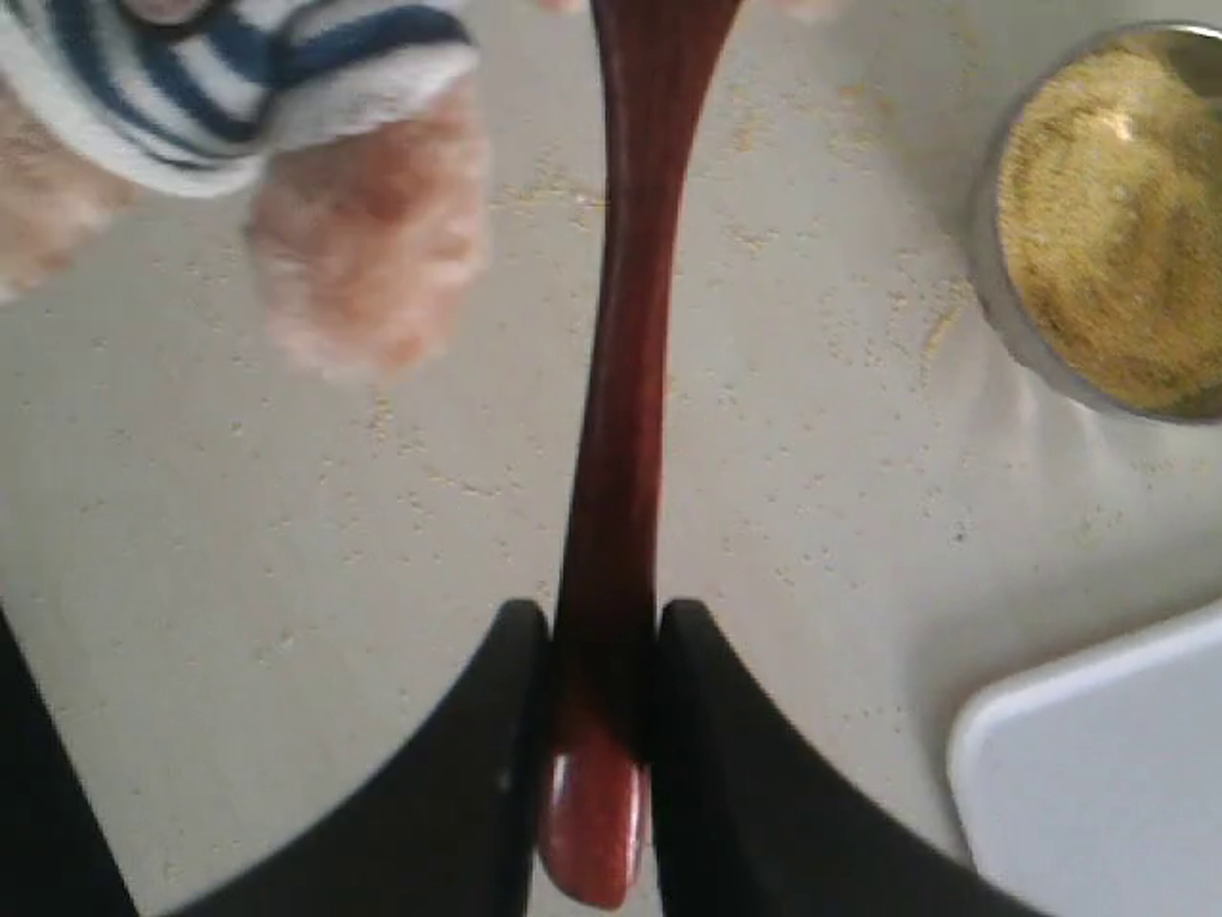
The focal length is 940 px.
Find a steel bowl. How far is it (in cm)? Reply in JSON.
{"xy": [995, 287], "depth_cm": 33.2}
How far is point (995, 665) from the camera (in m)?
0.384
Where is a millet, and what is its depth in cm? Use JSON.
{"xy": [1127, 211], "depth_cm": 34.9}
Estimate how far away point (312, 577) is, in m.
0.370
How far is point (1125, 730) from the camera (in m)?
0.385
